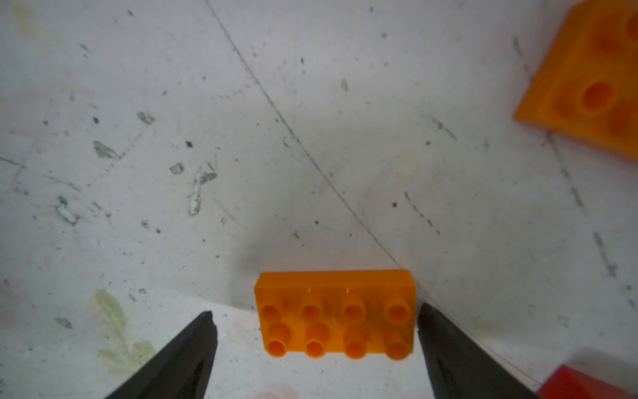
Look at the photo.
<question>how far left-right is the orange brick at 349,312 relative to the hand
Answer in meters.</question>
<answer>0.012 meters right.</answer>
